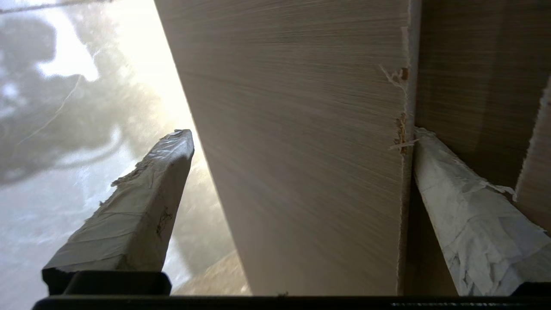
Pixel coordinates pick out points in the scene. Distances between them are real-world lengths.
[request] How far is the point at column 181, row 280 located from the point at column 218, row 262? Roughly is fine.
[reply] ~78 mm
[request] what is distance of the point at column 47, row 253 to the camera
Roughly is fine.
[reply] ~395 mm
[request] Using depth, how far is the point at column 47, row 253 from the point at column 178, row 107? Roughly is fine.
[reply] ~279 mm
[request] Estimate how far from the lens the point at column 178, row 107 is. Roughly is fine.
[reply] ~429 mm
